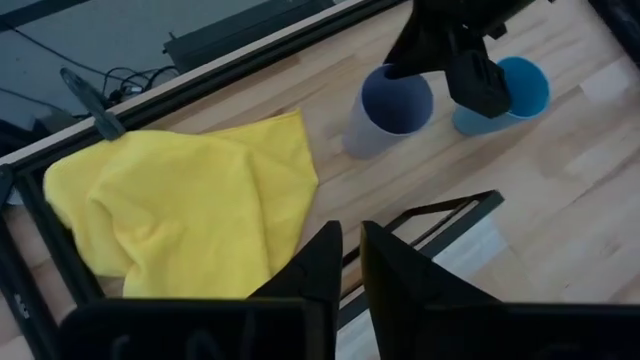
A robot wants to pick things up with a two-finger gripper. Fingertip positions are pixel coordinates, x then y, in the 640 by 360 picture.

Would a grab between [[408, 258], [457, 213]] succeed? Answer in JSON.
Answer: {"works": false, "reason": "finger_hits_object"}

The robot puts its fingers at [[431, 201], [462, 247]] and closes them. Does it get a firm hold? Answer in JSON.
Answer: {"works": true}

